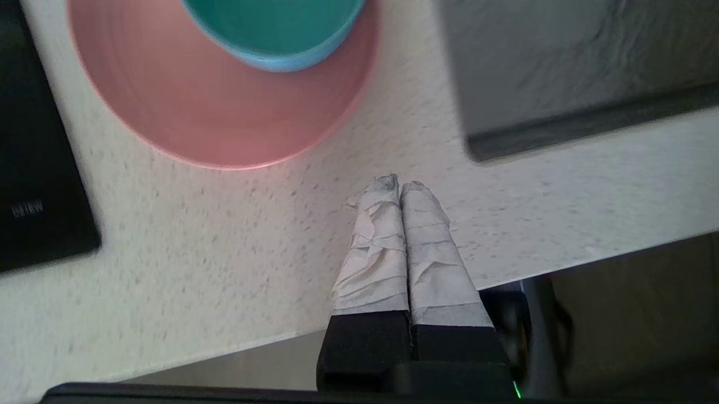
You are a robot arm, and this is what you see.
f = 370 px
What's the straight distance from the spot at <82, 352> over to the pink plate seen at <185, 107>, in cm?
21.6

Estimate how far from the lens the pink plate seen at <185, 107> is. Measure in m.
0.267

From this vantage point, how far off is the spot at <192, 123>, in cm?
26.6

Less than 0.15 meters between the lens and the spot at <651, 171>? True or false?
false

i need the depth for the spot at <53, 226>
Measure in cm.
27.7

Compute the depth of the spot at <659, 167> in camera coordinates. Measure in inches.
12.3

